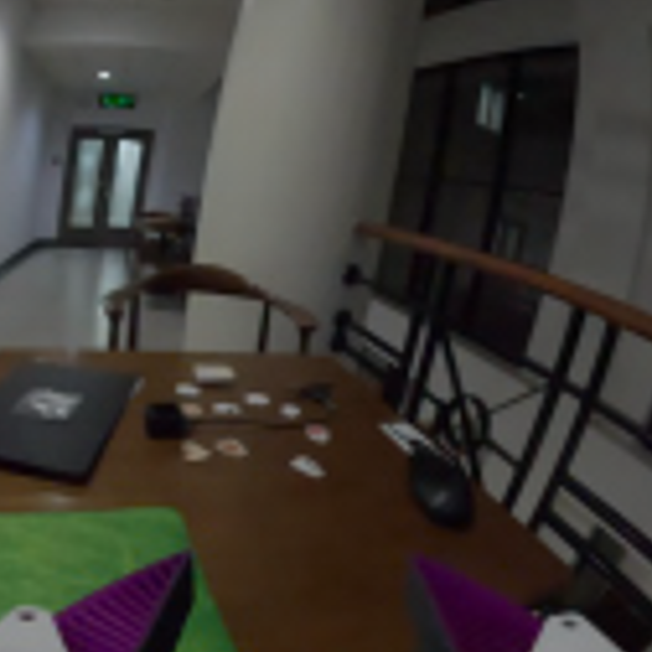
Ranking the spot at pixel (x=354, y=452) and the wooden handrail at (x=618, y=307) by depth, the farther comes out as the wooden handrail at (x=618, y=307).
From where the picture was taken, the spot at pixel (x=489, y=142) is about 4.58 m away.
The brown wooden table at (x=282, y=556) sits 0.38 m from the camera.
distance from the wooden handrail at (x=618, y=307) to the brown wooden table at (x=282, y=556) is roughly 0.79 m
